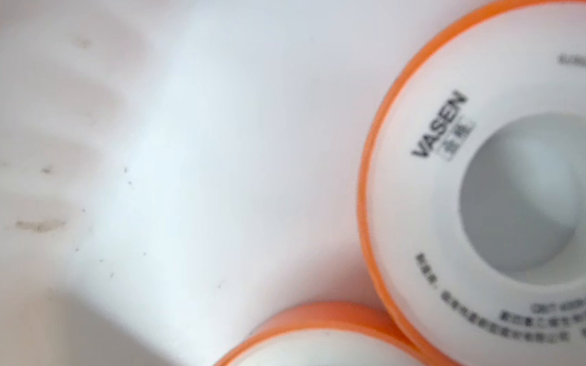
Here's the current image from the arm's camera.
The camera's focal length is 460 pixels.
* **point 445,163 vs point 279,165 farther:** point 279,165
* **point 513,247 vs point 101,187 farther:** point 101,187
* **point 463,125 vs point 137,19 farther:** point 137,19
